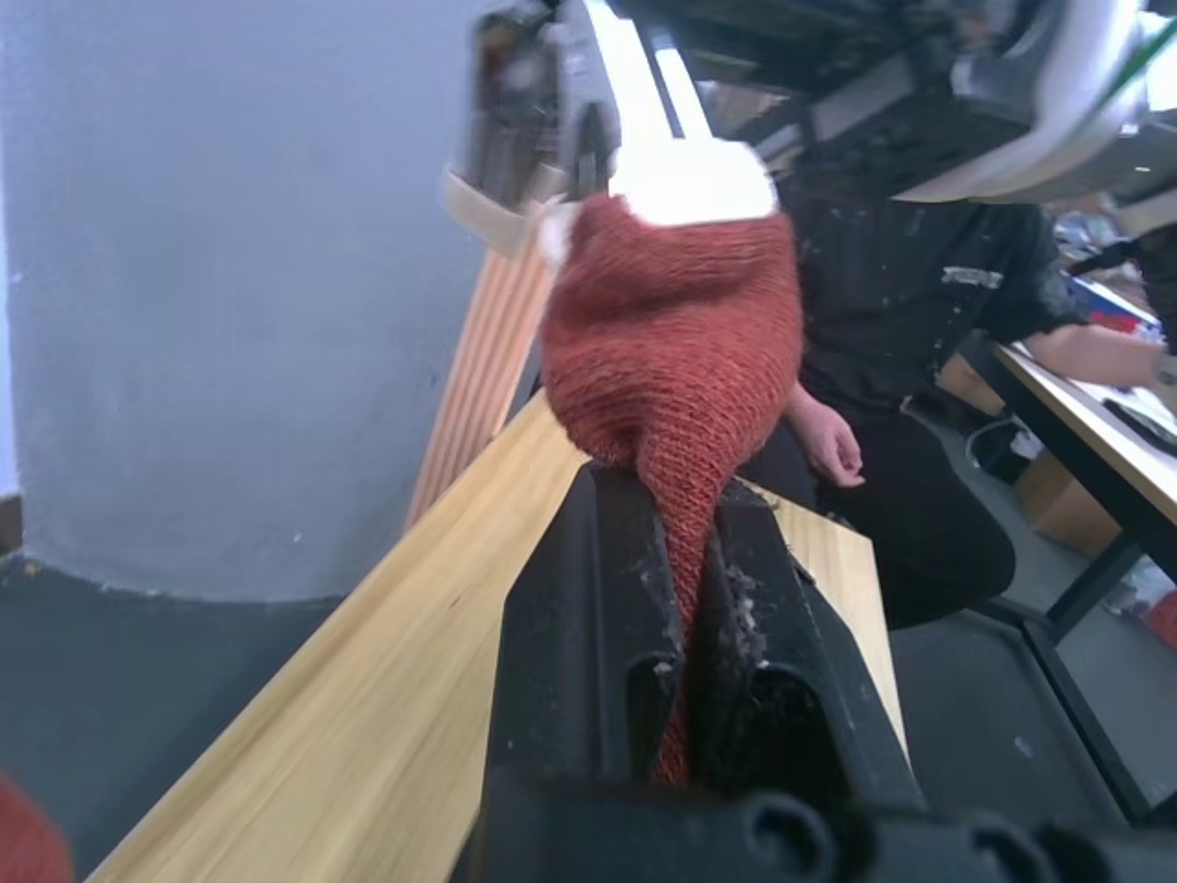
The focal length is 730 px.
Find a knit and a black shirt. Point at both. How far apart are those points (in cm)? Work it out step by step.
Knit: pixel (672, 322), depth ~ 8.2 cm
Black shirt: pixel (902, 276), depth ~ 93.4 cm
Offset across the image ~ 44.7 cm
Depth offset = 93.4 - 8.2 = 85.2 cm
Total distance = sqrt(offset across the image**2 + depth offset**2) = sqrt(44.7**2 + 85.2**2) = 96.2 cm
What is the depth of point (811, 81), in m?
0.14
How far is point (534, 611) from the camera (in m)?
0.07
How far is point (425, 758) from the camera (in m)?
0.28
